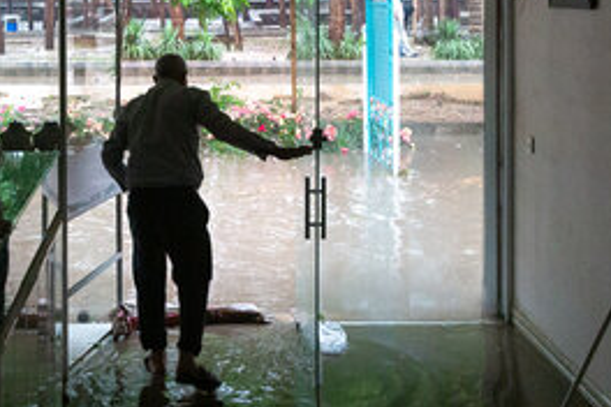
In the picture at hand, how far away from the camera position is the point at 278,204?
11984 millimetres

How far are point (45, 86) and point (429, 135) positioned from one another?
6470 millimetres

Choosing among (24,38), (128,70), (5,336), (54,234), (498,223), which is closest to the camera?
(5,336)

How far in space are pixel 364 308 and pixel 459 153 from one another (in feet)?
12.8

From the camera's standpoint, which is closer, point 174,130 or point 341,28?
point 174,130

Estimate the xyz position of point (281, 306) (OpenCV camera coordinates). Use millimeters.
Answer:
(-148, 612, 8579)

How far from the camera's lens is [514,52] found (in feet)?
25.8

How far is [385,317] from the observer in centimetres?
827

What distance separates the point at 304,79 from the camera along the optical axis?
7288 mm

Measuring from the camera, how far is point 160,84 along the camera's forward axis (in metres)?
6.60

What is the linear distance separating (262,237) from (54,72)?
4.58 metres

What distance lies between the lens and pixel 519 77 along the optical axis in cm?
781

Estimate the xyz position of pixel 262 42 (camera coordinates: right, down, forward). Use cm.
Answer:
(-41, -156, 1381)

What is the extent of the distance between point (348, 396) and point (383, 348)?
981mm

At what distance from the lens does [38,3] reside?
6.47 meters

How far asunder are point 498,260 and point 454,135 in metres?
4.37

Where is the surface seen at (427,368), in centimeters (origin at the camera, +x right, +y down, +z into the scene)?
(60, 82, 722)

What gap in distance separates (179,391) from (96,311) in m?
1.28

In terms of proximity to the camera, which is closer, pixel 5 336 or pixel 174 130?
pixel 5 336

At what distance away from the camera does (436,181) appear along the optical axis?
11130mm

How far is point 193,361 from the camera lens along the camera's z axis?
6.77 m

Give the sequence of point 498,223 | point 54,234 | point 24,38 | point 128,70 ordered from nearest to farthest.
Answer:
point 54,234 < point 24,38 < point 498,223 < point 128,70

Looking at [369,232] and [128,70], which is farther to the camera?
[128,70]
